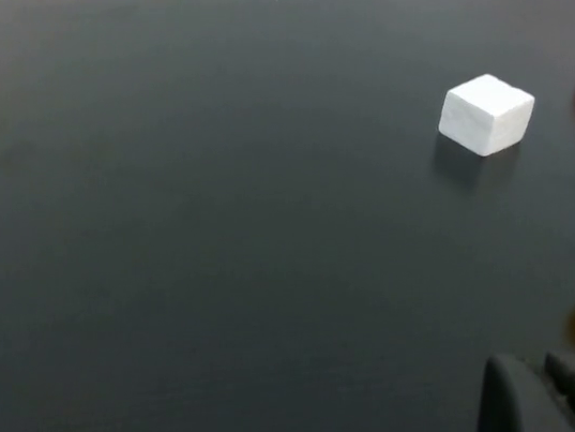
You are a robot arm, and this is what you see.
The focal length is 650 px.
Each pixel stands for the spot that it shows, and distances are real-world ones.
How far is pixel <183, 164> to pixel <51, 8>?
Looks like 24.7 cm.
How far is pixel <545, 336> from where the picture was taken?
24.8 cm, roughly.
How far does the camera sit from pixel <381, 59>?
Around 44.7 cm.
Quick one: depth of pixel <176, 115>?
Approximately 37.8 cm.
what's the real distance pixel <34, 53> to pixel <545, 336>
Estimated: 36.1 cm.
